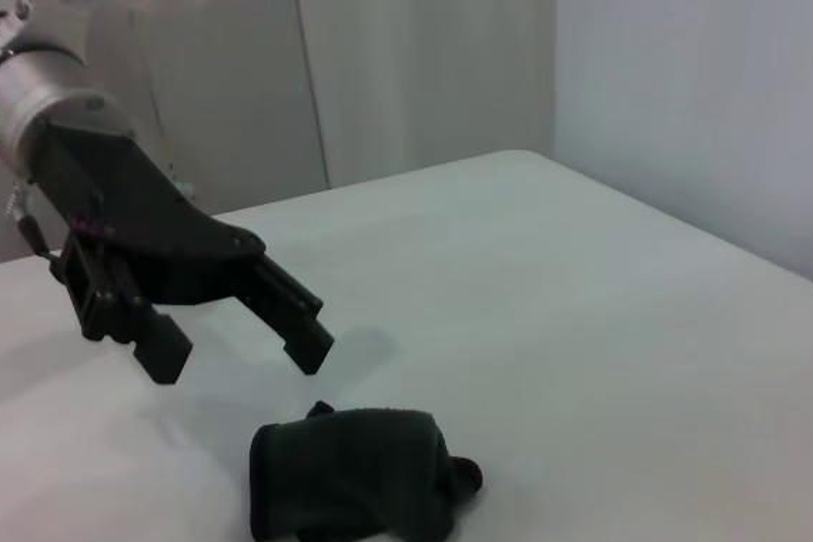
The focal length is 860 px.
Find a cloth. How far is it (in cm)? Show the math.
Location: (340, 478)
Edges: (250, 476), (481, 476)
Apparent span = 481 - 250 = 231 px
Physical span ≈ 11.1 cm
Depth = focal length · physical span / apparent span = 860 · 11.1 / 231 = 41.3 cm
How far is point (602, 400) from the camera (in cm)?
48.5
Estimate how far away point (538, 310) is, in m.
0.580
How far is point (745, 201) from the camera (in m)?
0.683
